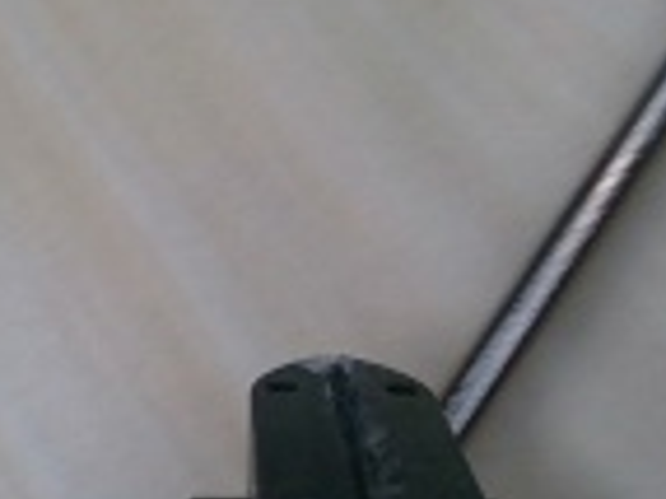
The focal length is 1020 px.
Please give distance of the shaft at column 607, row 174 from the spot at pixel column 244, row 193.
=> They're about 5.0 centimeters apart.
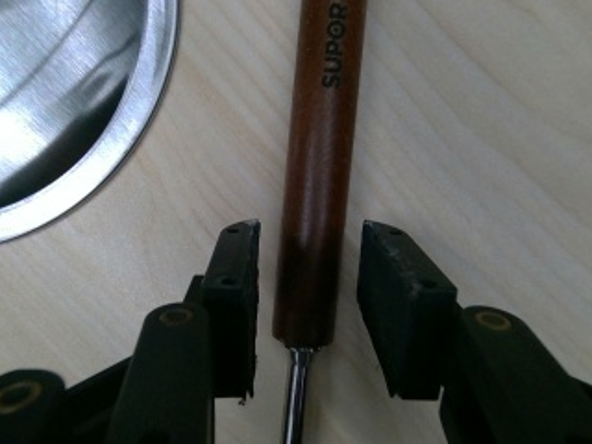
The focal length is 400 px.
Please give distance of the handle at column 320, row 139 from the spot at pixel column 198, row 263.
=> They're about 5.6 centimeters apart.
